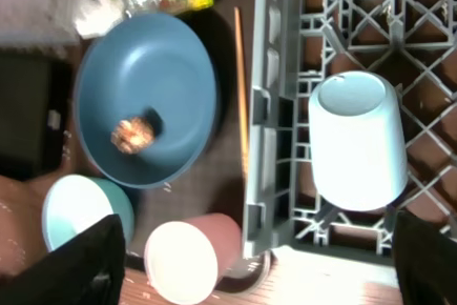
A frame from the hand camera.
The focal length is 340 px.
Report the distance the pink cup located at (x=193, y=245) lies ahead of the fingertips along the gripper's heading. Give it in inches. 6.5 inches
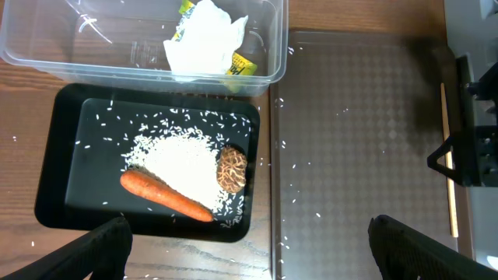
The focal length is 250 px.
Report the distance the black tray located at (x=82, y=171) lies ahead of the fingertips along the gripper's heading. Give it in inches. 9.0 inches
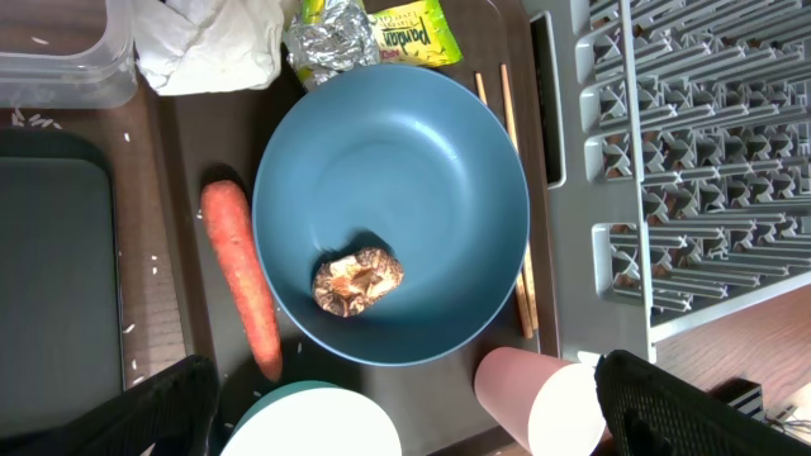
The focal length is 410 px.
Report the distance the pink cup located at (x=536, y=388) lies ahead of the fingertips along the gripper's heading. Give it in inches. 5.3 inches
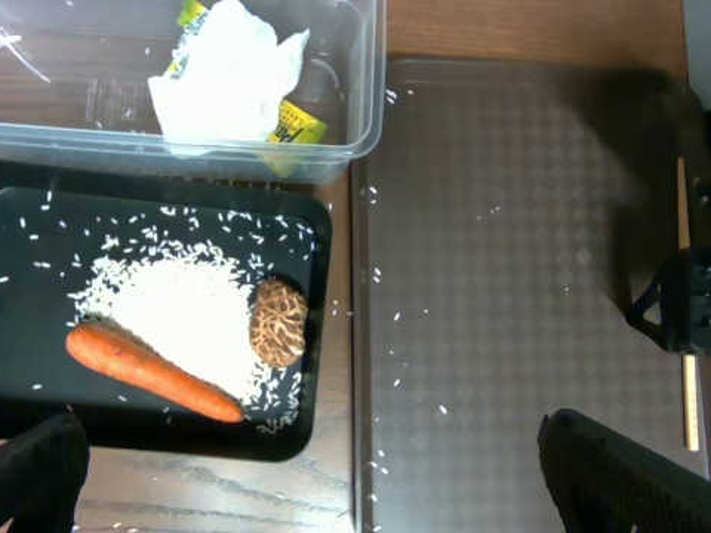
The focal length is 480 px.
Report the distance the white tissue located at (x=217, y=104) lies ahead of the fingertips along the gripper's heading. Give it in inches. 11.3 inches
